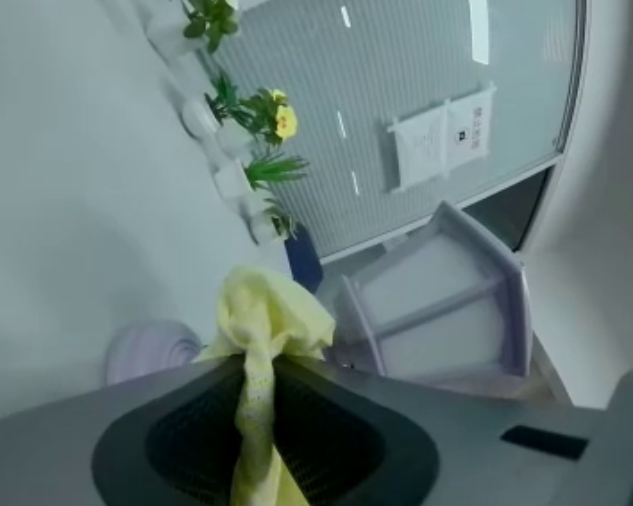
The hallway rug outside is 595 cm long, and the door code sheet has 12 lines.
camera to the spot at pixel column 344, row 412 distance pls
Answer:
69 mm.
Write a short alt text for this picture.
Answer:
Gripper holding a yellow cloth near potted plants
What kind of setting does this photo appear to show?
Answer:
An indoor room with a glass partition
For this image, determine the depth of the point at pixel column 437, row 304.
Answer:
92 mm.
I'm trying to figure out if the spot at pixel column 406, row 24 or the spot at pixel column 11, row 195 is closer to the camera. Which?
Answer:
The spot at pixel column 11, row 195.
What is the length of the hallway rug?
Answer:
595 cm
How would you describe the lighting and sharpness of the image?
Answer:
The lighting is soft with a cool tint, and the image is somewhat blurry.
